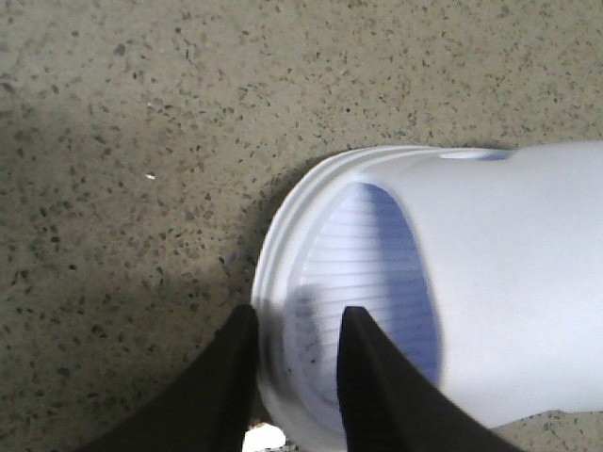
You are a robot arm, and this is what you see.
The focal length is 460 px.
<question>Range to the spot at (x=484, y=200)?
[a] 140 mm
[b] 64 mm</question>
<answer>[a]</answer>
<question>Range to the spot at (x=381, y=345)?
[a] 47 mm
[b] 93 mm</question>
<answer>[b]</answer>
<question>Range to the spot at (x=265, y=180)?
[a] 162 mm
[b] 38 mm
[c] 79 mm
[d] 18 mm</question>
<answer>[a]</answer>
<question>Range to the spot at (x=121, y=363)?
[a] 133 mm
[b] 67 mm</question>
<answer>[a]</answer>
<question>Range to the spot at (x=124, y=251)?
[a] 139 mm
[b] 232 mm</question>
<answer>[a]</answer>
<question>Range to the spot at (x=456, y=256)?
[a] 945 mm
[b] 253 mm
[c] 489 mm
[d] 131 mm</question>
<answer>[d]</answer>
